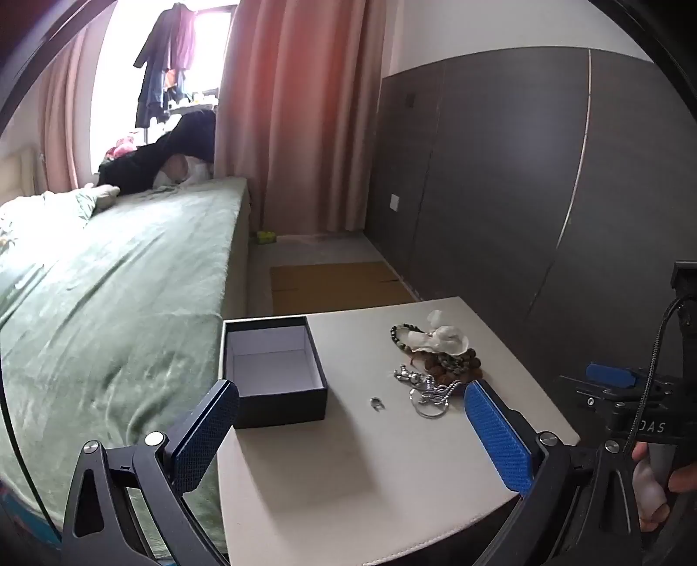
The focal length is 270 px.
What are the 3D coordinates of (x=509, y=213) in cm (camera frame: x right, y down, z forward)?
(50.7, -28.2, 71.6)

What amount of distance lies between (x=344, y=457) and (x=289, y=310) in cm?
94.3

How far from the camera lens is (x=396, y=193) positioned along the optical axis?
4.630ft

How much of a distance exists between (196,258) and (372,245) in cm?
136.5

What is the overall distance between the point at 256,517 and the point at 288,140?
1.675 meters

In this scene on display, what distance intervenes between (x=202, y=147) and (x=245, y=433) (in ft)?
5.438

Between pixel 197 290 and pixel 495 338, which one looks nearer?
pixel 495 338

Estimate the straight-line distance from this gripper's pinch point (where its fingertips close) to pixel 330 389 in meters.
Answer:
0.199

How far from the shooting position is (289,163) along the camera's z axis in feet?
4.730

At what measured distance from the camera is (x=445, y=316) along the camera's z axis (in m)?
0.459

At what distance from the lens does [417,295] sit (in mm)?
1320

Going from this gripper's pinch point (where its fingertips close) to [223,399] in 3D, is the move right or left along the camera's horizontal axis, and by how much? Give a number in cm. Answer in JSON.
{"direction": "left", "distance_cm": 4.7}

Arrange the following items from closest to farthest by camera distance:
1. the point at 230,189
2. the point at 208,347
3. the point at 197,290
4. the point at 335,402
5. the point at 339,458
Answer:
1. the point at 339,458
2. the point at 335,402
3. the point at 208,347
4. the point at 197,290
5. the point at 230,189

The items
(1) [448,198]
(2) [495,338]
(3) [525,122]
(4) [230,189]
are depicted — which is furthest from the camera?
(4) [230,189]

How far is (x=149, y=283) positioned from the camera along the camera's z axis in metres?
0.450

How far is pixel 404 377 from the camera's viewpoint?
337mm

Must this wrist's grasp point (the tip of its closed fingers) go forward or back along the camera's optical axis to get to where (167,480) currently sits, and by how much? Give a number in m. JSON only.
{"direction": "back", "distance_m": 0.086}

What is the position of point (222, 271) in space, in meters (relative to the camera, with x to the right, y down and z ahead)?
(-0.277, -0.068, 0.535)

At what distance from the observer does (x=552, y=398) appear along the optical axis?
590 mm

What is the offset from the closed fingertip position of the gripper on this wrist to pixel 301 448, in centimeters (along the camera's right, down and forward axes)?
(-5.0, 11.5, 11.4)

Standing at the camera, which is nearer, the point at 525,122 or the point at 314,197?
the point at 525,122

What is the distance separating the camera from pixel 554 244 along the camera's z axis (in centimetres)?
57.2

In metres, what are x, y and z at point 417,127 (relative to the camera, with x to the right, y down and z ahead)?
(0.332, -0.871, 1.105)

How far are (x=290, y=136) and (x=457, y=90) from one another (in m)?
0.974

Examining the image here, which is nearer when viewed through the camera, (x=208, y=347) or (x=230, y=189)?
(x=208, y=347)

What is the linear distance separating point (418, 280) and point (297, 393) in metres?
1.150

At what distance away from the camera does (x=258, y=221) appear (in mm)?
1643
